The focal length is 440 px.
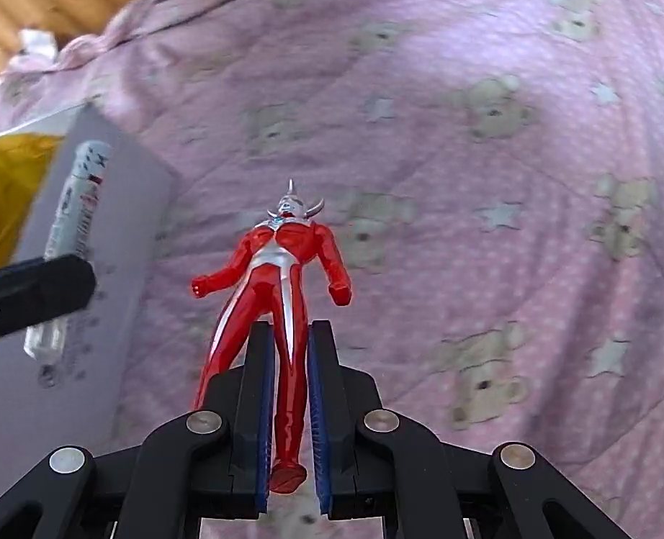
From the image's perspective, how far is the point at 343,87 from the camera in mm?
345

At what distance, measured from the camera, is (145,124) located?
0.43 metres

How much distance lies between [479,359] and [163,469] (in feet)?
0.69

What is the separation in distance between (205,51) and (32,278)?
395 mm

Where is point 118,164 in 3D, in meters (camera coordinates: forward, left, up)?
(0.309, 0.165, 0.080)

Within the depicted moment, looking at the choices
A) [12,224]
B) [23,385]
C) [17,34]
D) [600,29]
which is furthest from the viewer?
[17,34]

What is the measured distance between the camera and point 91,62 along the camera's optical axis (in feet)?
1.66

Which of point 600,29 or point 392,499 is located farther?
point 600,29

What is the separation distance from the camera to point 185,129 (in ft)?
1.31

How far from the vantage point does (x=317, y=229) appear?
154 millimetres

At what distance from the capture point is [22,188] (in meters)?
0.42

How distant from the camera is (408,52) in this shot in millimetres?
330

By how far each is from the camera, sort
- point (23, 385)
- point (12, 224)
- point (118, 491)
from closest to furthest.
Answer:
point (118, 491) → point (23, 385) → point (12, 224)

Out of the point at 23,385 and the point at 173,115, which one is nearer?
the point at 23,385

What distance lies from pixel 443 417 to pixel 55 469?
0.707 feet

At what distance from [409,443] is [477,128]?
0.27m

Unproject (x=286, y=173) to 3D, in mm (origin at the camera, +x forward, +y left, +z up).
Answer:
(337, 35, 74)

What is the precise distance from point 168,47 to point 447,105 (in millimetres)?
342

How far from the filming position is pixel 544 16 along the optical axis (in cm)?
29.8

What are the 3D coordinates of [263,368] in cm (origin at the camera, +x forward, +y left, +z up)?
(9.9, 1.5, -2.3)

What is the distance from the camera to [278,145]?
0.35 metres

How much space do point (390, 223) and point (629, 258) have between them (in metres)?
0.16

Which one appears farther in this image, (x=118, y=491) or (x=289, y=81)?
(x=289, y=81)
